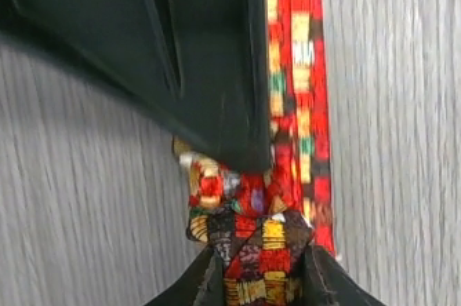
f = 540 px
* **tool tip to the woven strap along axis:** 0.01 meters.
